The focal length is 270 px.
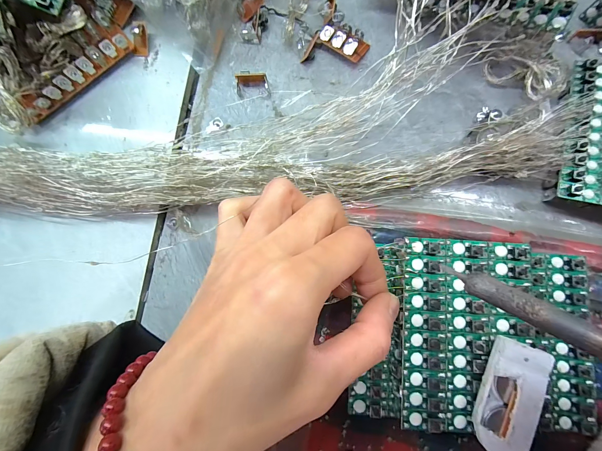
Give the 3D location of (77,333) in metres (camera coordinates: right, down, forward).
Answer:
(-0.110, 0.053, 0.130)

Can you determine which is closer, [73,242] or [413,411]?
[413,411]

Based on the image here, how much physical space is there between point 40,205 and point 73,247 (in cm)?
3.3

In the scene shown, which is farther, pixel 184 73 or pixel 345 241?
pixel 184 73

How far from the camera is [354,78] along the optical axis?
19.1 centimetres

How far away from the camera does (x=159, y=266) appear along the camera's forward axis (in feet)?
0.587

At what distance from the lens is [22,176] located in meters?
0.157

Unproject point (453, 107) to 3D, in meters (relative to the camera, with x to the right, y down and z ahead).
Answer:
(0.106, -0.082, 0.185)

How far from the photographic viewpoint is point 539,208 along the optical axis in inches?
6.87

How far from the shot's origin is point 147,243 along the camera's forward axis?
0.179 meters

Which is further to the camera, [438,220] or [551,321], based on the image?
[438,220]

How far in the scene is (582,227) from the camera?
173mm

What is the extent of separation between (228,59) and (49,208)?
15.9cm

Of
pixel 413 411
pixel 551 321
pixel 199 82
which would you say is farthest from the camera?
pixel 199 82

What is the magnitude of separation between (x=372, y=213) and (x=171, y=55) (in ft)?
0.596

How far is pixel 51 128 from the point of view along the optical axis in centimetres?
18.9

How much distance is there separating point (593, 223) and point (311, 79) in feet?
0.693

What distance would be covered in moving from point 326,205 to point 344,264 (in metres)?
0.030

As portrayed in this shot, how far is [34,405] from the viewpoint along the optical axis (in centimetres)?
10.6

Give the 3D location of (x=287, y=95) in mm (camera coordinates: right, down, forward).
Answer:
(-10, -93, 191)

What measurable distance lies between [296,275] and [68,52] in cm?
22.1

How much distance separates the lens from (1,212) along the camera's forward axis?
0.186m

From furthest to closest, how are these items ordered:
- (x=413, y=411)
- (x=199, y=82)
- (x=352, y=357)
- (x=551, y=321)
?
(x=199, y=82), (x=413, y=411), (x=352, y=357), (x=551, y=321)
